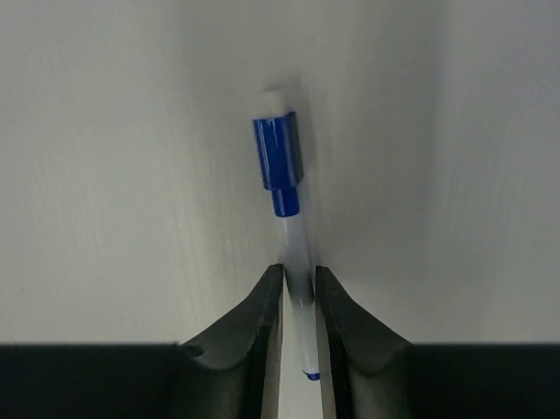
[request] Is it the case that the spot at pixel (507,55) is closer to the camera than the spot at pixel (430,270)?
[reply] Yes
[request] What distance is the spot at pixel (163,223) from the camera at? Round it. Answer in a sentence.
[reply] The camera sees the spot at pixel (163,223) at a depth of 15 centimetres.
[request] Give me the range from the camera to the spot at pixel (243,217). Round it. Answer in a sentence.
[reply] Looking through the camera, the spot at pixel (243,217) is about 15 centimetres away.
